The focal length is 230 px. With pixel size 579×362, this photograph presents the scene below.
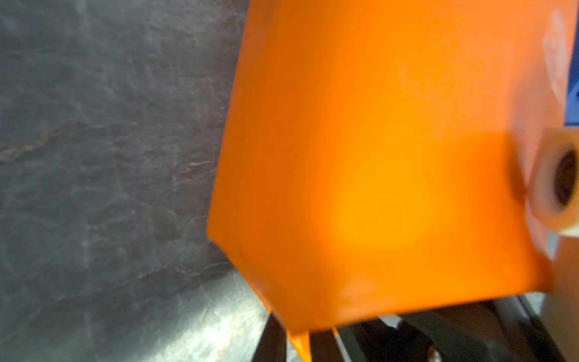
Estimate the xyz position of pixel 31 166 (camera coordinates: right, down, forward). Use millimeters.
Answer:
(-88, -5, 82)

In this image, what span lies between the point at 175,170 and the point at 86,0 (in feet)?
0.21

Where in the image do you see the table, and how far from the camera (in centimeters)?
(207, 341), 11.0 centimeters

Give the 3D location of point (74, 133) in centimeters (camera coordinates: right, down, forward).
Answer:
(-7.8, -1.6, 8.7)

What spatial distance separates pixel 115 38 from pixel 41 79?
0.03m

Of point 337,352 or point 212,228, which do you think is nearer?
point 337,352

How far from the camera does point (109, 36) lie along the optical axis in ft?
0.30

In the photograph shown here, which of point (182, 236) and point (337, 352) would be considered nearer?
point (337, 352)

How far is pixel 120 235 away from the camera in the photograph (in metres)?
0.09

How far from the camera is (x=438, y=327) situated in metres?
0.08

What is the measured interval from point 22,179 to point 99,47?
0.167 ft

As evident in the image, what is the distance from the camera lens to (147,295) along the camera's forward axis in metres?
0.10

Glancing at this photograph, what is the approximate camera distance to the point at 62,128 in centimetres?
8.5

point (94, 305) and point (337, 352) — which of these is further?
point (94, 305)

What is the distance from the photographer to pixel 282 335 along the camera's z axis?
0.07 meters

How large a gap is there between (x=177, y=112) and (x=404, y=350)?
14.3cm

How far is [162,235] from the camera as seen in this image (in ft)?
0.33

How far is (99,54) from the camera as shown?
0.294ft
